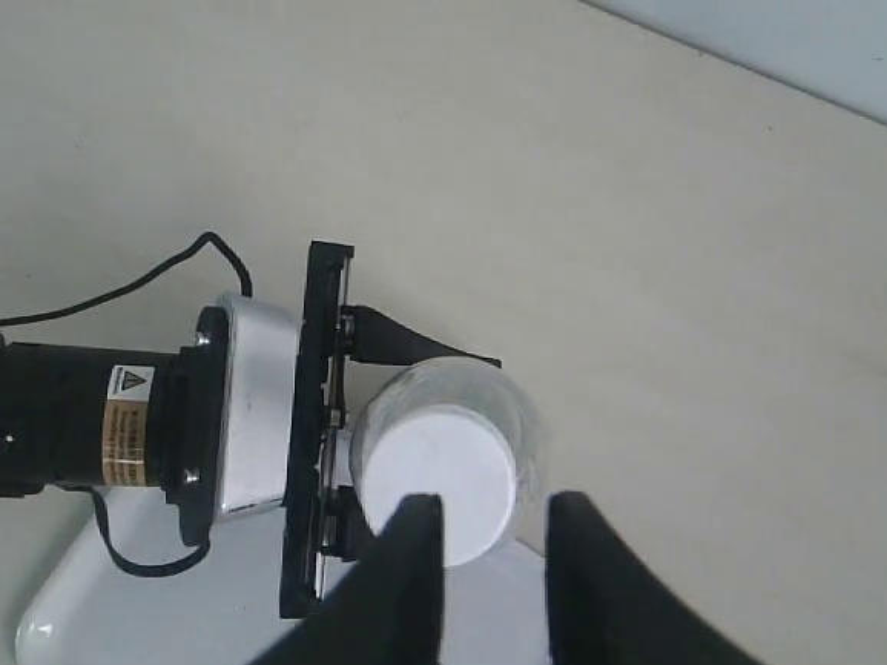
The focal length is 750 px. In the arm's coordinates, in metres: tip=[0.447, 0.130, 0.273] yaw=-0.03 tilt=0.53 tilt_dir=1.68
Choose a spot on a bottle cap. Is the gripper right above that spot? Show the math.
Bottle cap: pixel (439, 476)
Going straight down, the gripper lands at: (510, 528)
Gap right in the picture ≈ -0.017 m
Gap up in the picture ≈ 0.011 m
Picture right, in the arm's axes = (cos(yaw), sin(yaw)) = (cos(-0.03), sin(-0.03)) = (1.000, -0.030)
Picture up, in the arm's axes = (-sin(yaw), cos(yaw)) = (0.030, 1.000)
Move = gap right × picture right + gap up × picture up = -0.017 × (1.000, -0.030) + 0.011 × (0.030, 1.000) = (-0.017, 0.012) m
Target = tip + move = (0.447, 0.130) + (-0.017, 0.012) = (0.430, 0.142) m
Length of the move = √((-0.017)² + 0.012²) = 0.021 m
Lined up (within 0.02 m)? 0.021 ≥ 0.02, so no
